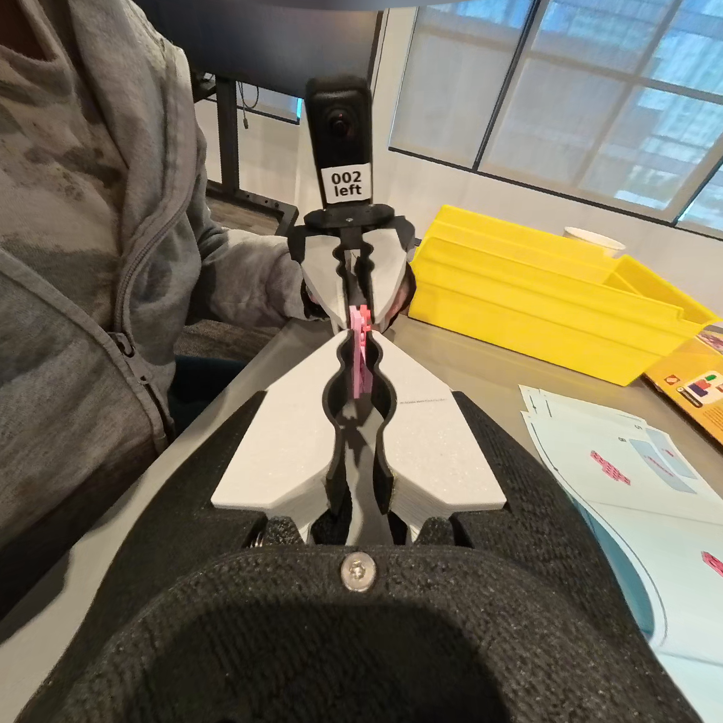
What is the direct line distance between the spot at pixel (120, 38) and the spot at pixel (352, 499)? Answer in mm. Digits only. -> 296
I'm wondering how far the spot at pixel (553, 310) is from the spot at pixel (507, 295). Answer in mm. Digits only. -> 50
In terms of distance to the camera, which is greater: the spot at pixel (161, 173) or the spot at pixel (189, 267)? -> spot at pixel (189, 267)
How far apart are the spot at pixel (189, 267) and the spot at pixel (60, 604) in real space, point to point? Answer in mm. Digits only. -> 215
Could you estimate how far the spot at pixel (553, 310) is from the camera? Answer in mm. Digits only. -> 318
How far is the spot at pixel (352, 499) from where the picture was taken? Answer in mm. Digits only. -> 184
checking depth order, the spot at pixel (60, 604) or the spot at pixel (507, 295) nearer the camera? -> spot at pixel (60, 604)
